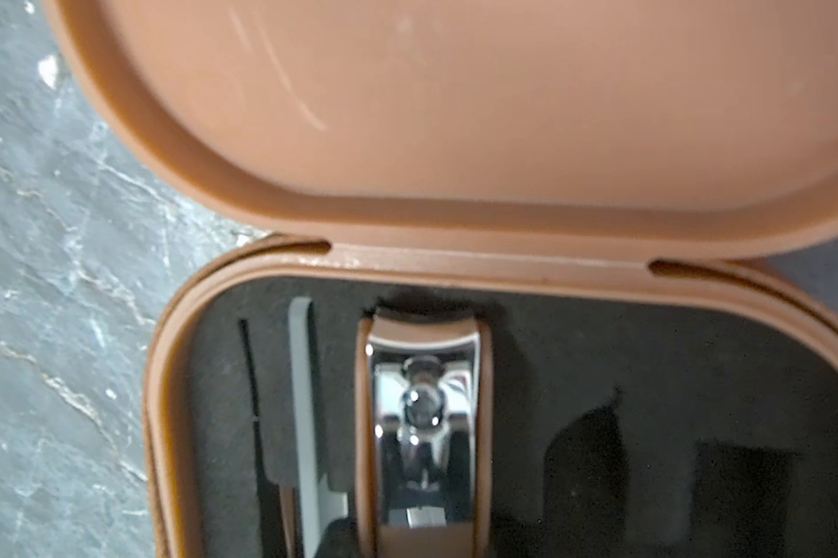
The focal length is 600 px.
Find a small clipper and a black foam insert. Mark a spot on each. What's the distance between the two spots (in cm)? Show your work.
Small clipper: pixel (426, 376), depth ≈ 8.2 cm
Black foam insert: pixel (680, 439), depth ≈ 8.6 cm
Offset across the image ≈ 3.8 cm
Depth offset = 8.6 - 8.2 = 0.4 cm
Distance = √(offset across the image² + depth offset²) = √(3.8² + 0.4²) = 3.8 cm
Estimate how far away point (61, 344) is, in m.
0.124
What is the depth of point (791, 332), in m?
0.080
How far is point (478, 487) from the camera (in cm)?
8.3
